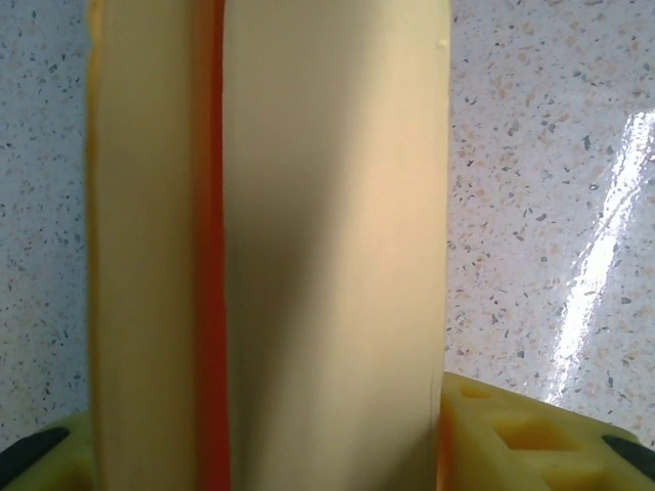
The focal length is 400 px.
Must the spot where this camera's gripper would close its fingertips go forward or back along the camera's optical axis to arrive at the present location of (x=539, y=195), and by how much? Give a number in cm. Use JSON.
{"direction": "forward", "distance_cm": 6.7}

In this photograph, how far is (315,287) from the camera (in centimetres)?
6.1

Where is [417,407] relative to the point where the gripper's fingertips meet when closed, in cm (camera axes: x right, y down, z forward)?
(1.4, -0.7, -2.7)

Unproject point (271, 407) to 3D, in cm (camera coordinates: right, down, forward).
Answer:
(-0.9, 2.5, 6.1)

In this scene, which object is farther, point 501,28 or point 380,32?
point 501,28

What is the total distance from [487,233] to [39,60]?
227 mm

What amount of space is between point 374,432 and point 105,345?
44mm

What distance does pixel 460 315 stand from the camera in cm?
16.7

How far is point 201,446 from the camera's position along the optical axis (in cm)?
6.7

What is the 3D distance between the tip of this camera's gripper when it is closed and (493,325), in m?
0.10

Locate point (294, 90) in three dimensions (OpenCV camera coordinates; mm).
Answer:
(-5, -23, 60)

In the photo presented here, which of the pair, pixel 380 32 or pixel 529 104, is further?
pixel 529 104

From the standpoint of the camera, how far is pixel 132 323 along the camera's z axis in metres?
0.06

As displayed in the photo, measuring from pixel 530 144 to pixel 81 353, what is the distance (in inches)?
8.97

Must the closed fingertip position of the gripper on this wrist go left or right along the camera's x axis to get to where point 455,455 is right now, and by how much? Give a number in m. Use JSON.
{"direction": "right", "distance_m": 0.022}

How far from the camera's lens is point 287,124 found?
59 millimetres

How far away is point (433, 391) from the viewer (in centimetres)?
6.7

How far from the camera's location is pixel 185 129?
0.06 meters

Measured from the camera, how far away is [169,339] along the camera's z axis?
0.201 feet

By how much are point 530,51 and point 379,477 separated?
166mm

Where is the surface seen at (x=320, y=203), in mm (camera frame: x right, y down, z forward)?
(-1, -6, 60)

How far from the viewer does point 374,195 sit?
0.06m

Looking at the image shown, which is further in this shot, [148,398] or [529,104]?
[529,104]

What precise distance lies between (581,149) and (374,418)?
14.7cm

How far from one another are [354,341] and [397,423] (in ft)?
0.05
